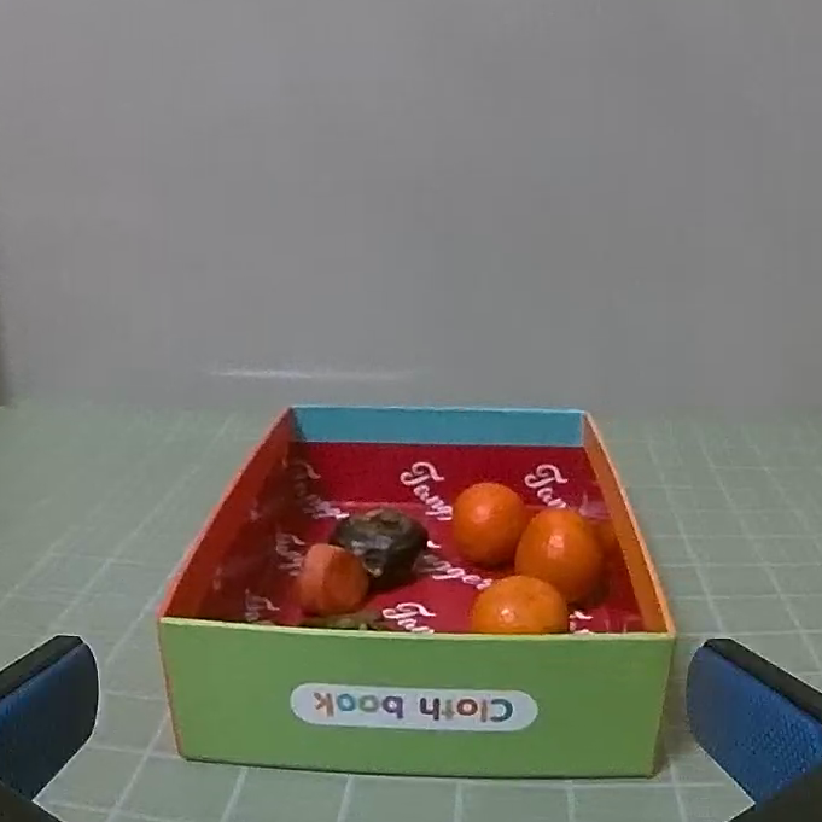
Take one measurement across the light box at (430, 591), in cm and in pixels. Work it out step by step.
Physical size ≈ 16.9 cm
Edges: (171, 588), (663, 595)
Apparent size = √((663 − 171)² + (595 − 588)²) = 492 px
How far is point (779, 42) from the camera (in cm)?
58.9
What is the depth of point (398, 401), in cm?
71.5
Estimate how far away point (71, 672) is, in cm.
12.2
